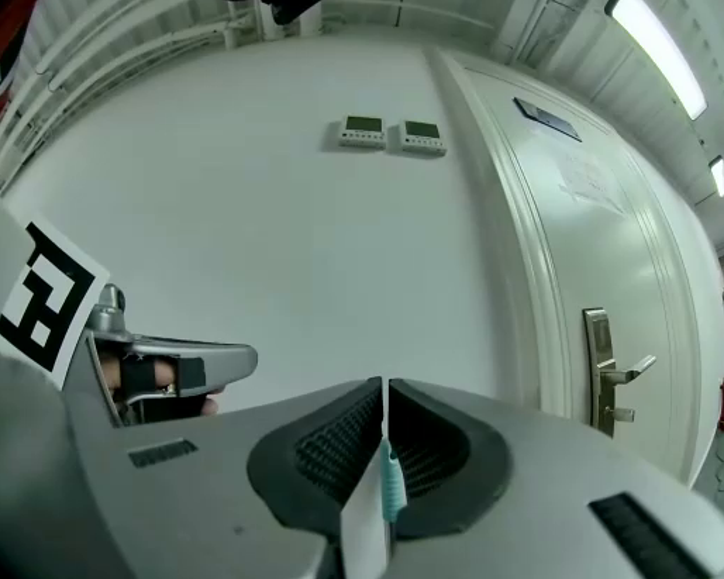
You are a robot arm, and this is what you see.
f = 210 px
Q: Range to pixel [471, 172]? Use a full sentence.
A: The distance between the camera and pixel [471, 172] comes out to 32.8 cm.
Q: Is the camera closer to pixel [223, 183] than to pixel [499, 413]? True or false?
A: False
Q: How much distance separates the camera from pixel [375, 151]? Use a full sentence.
A: Along the camera's viewing axis, pixel [375, 151] is 33.0 cm out.
Q: Not the pixel distance, the real one: how far is pixel [423, 361] from pixel [471, 172]? Use a full sentence.
A: The estimated distance from pixel [471, 172] to pixel [423, 361] is 33.9 cm.
Q: Tell me the distance from the camera to pixel [302, 227]. Use a full sentence.
A: The photo places pixel [302, 227] at a depth of 28.4 cm.
Q: So how far away from us is pixel [423, 361] in this picture? Use a full sentence.
A: The camera sees pixel [423, 361] at a depth of 24.5 cm.
Q: Estimate depth: pixel [472, 233]. Use a full sentence.
A: From where the picture was taken, pixel [472, 233] is about 29.3 cm away.
